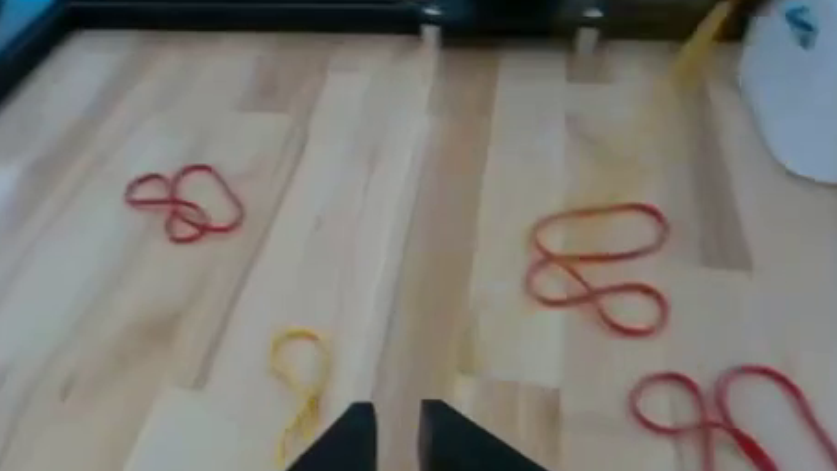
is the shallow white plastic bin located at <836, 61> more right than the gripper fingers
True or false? True.
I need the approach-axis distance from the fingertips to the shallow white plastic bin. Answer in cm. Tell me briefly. Around 20.4 cm forward.
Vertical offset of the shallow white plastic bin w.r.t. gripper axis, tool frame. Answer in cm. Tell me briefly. Roughly 7.7 cm up.
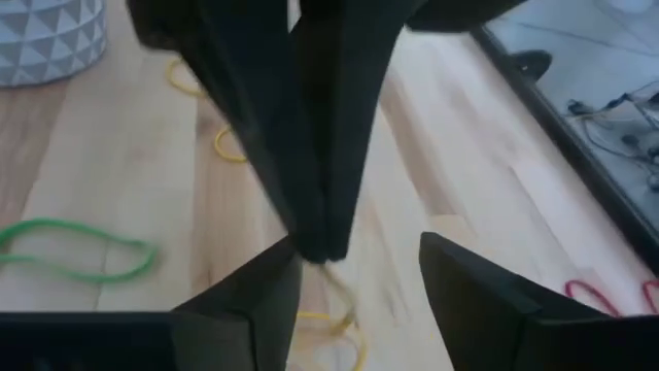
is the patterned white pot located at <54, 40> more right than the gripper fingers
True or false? False.
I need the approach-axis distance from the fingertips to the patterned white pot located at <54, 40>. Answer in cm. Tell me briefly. Around 14.5 cm forward.
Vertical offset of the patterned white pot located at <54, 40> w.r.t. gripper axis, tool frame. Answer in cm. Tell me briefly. Roughly 7.0 cm up.
